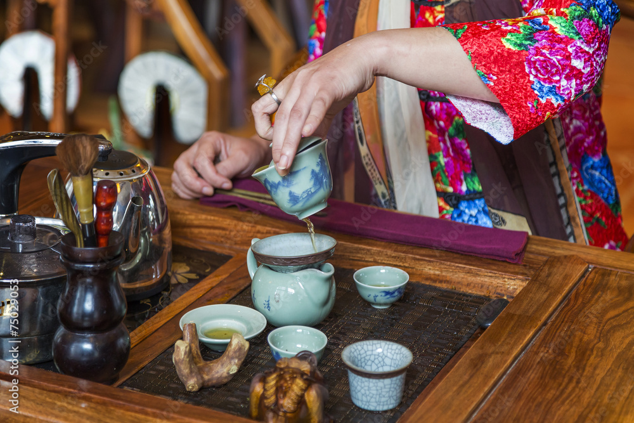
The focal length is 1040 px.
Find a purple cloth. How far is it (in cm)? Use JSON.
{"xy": [393, 226], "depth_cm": 141.3}
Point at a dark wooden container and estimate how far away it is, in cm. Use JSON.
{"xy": [92, 312], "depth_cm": 103.7}
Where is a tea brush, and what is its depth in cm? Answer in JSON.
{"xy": [82, 177], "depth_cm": 99.5}
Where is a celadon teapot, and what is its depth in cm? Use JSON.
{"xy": [291, 292], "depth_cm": 116.7}
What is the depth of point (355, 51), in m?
1.23
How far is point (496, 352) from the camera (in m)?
1.08
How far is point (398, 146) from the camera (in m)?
1.73
